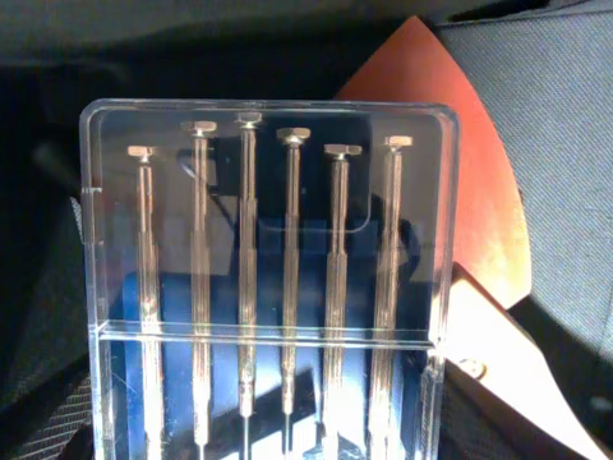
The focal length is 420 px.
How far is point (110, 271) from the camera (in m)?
0.09
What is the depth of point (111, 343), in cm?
8.8
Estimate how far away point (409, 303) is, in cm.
8.7
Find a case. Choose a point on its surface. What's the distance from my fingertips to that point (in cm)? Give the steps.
Where the fingertips would meet: at (267, 377), depth ≈ 9.5 cm
Case: at (270, 205), depth ≈ 8.6 cm
Forward = object depth − fingertip depth = 8.6 − 9.5 = -0.9 cm
Right of the fingertips ≈ 0.1 cm
Down from the fingertips ≈ -3.9 cm
Total distance = √(forward² + right² + down²) = √((-0.9)² + 0.1² + (-3.9)²) = 4.0 cm
